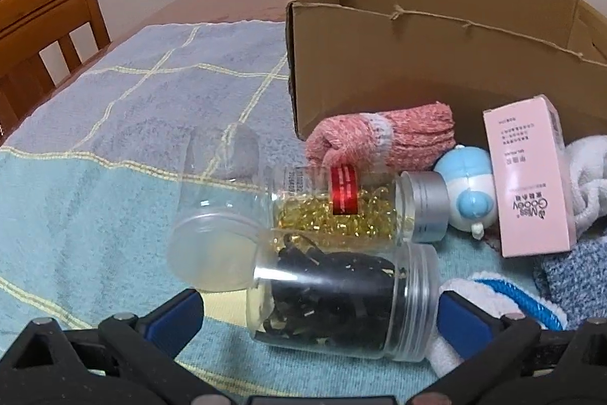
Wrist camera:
### Hey, how wide's the pink sock roll? Use inches. Digits only.
1.2

### Guess how far the small pink-topped box at <526, 141> is from the lens. Use inches. Digits only.
6.7

### What is the longest dimension of the pink sock roll? Use inches. Digits only.
3.5

### Depth reading at the jar at <332, 294>? Use inches. Digits only.
5.7

### Distance, the small pink-topped box at <526, 141> to the pink sock roll at <408, 139>? Use inches. Digits only.
2.5

